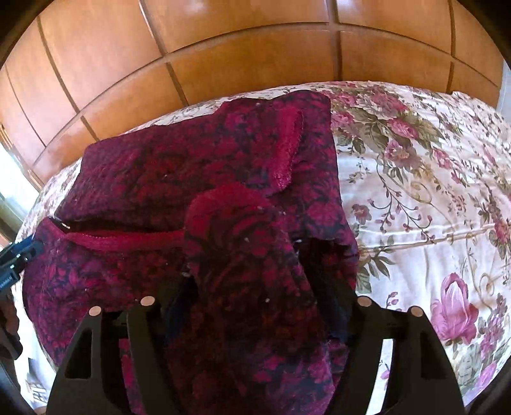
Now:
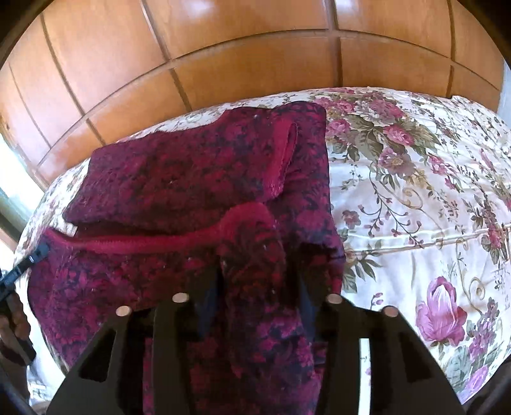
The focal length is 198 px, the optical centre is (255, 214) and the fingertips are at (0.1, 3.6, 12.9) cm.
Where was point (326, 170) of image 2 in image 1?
[335, 161]
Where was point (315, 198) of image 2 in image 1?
[325, 190]
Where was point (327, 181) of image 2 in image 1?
[336, 173]
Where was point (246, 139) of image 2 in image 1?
[248, 129]
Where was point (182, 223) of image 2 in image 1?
[179, 218]
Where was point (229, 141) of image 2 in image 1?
[229, 130]
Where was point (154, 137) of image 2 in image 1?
[149, 130]
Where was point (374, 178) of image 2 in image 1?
[381, 171]
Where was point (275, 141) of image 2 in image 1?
[280, 129]
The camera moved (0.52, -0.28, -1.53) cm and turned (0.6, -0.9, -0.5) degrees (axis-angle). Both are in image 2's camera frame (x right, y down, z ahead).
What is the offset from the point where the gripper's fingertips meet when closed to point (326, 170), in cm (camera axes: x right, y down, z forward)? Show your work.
In image 1: (335, 161)
Lens distortion: too large to triangulate
Depth ≈ 15.8 cm
Right of the camera ≈ 6.1 cm
Down from the camera ≈ -3.7 cm
Offset = (right, down, depth) − fingertips = (6.1, -3.7, 15.8) − (0.1, 3.6, 12.9) = (6.0, -7.3, 2.9) cm
Is that point where the fingertips would close? no
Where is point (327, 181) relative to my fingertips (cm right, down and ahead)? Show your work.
In image 1: (336, 173)
Lens distortion: too large to triangulate
Depth ≈ 15.2 cm
Right of the camera ≈ 5.9 cm
Down from the camera ≈ -2.6 cm
Offset = (right, down, depth) − fingertips = (5.9, -2.6, 15.2) − (0.1, 3.6, 12.9) = (5.8, -6.2, 2.3) cm
Is that point where the fingertips would close? no
